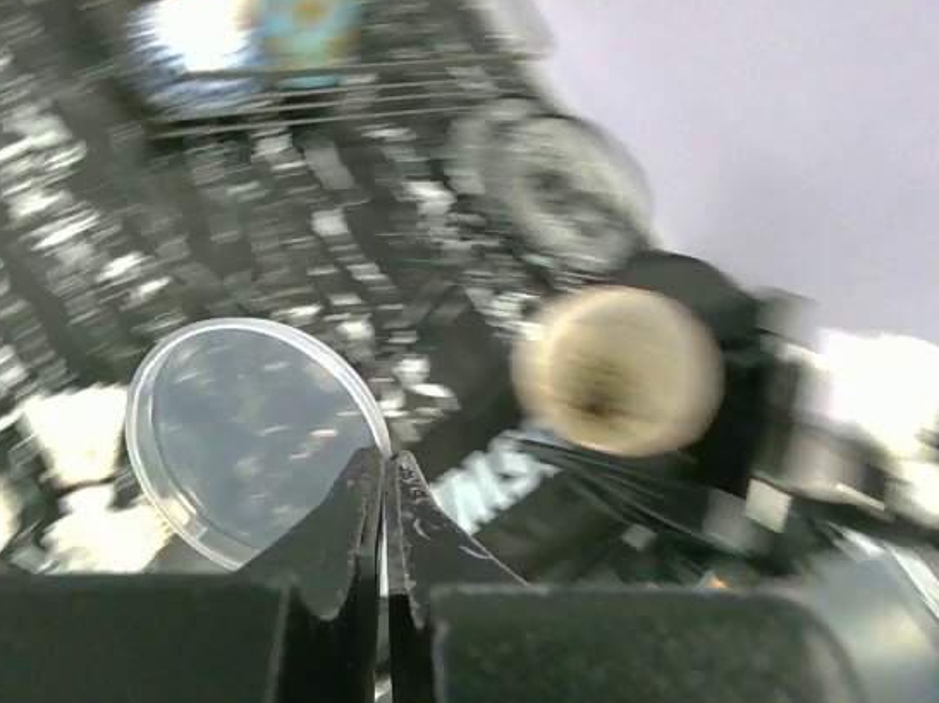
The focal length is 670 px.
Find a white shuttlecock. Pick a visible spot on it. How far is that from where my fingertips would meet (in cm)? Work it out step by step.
Where the fingertips would meet: at (382, 461), depth: about 14.9 cm
White shuttlecock: at (73, 427), depth: about 47.1 cm
Forward = object depth - fingertip depth = 47.1 - 14.9 = 32.2 cm
Right of the fingertips: about -22.3 cm
Down from the fingertips: about 1.8 cm
Straight-line distance = sqrt(forward^2 + right^2 + down^2) = sqrt(32.2^2 + (-22.3)^2 + 1.8^2) = 39.2 cm
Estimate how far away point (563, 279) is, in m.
0.720
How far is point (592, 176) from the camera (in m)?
0.794
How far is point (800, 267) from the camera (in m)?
0.765
